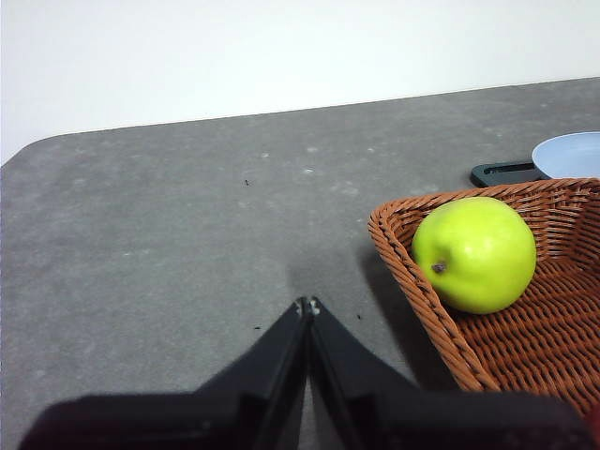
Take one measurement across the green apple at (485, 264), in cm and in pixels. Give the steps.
Real size ≈ 7.1 cm
Edge pixels: (445, 204), (511, 302)
Apparent size = √((511 − 445)² + (302 − 204)²) = 118 px
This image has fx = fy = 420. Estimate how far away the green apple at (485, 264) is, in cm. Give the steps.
Depth = focal length × real size ÷ apparent size = 420 × 7.1 ÷ 118 = 25.3 cm
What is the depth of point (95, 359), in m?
0.289
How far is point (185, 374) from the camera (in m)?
0.274
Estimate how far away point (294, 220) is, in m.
0.432
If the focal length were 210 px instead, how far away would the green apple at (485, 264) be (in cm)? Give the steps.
Depth = focal length × real size ÷ apparent size = 210 × 7.1 ÷ 118 = 12.6 cm
